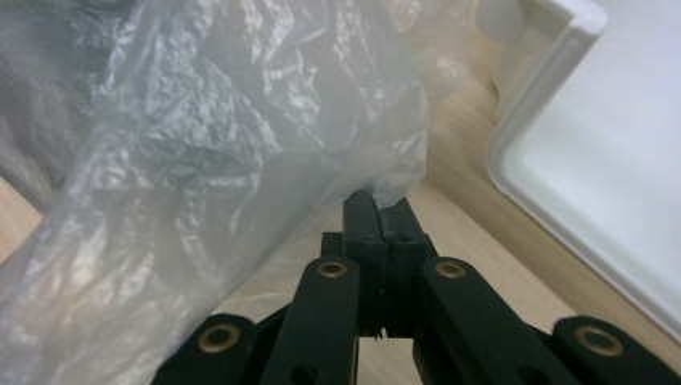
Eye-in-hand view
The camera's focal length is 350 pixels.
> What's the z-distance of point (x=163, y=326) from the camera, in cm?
12.9 centimetres
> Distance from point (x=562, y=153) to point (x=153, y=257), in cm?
18.0 centimetres
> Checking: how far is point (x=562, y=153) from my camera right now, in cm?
15.3 centimetres
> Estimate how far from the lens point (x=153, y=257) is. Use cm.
14.1 centimetres
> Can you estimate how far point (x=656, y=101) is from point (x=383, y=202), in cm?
14.2 centimetres
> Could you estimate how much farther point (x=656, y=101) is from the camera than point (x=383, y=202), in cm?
4.7 centimetres
